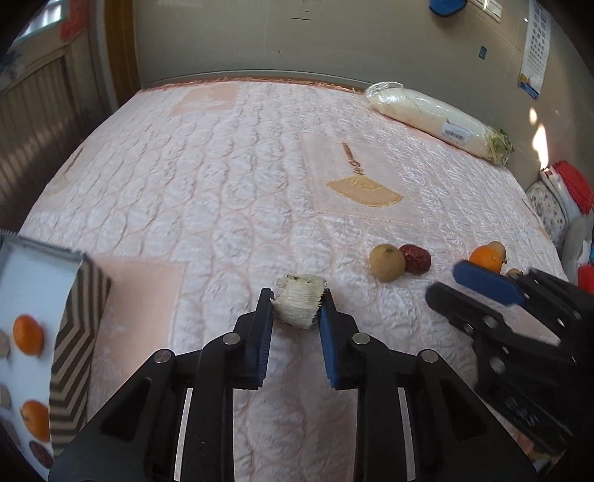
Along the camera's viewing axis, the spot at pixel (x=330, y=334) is 3.3 inches out.
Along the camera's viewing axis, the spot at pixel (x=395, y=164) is 9.5 inches out.
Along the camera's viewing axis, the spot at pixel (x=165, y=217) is 6.3 inches out.
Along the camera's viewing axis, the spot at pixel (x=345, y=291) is 5.6 inches out.
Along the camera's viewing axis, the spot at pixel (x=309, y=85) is 15.3 inches out.
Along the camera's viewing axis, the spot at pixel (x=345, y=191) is 7.8 inches out.
